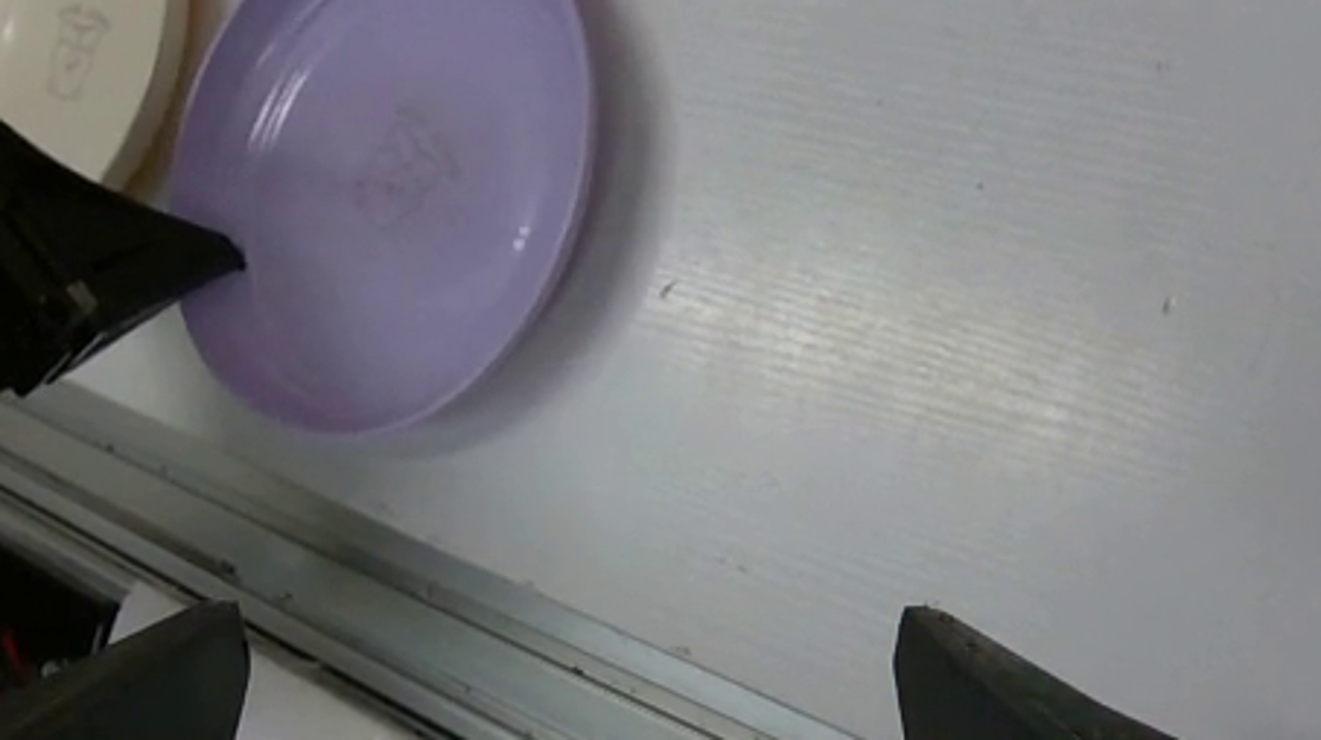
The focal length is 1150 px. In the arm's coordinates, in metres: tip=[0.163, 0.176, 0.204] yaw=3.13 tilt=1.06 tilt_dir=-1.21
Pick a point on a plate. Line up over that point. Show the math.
Plate: at (386, 144)
Spot straight below the gripper: (977, 609)
Offset right in the image ≈ -0.215 m
Offset up in the image ≈ 0.171 m
Image right, in the arm's axes = (cos(yaw), sin(yaw)) = (cos(3.13), sin(3.13)) = (-1.000, 0.012)
Image up, in the arm's axes = (-sin(yaw), cos(yaw)) = (-0.012, -1.000)
Move = offset right × image right + offset up × image up = -0.215 × (-1.000, 0.012) + 0.171 × (-0.012, -1.000) = (0.213, -0.174) m
Goal = tip + move = (0.163, 0.176) + (0.213, -0.174) = (0.376, 0.002) m
Length of the move = √(0.213² + (-0.174)²) = 0.275 m
Lined up to begin with (within 0.02 m)? 0.275 ≥ 0.02, so no
